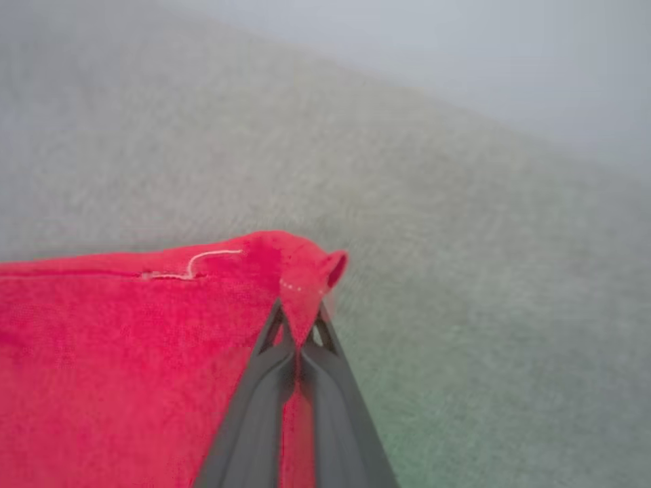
Please estimate how far the spot at pixel (489, 352) lies from the spot at pixel (70, 127). Give it in centimeters. Format: JSON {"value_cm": 30.5}
Between the spot at pixel (411, 329) and the spot at pixel (407, 148), which is at greater depth? Format: JSON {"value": "spot at pixel (407, 148)"}
Give the 3D distance separating the spot at pixel (411, 329) and the spot at pixel (407, 148). Give it in centimeters. Format: JSON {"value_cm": 10.8}
Need depth of the spot at pixel (489, 352) from the camera. Give it in centimeters. Format: JSON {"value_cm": 15.0}
How far is the spot at pixel (571, 285) from where the picture was taken (centimeters)? Format: JSON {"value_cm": 16.4}
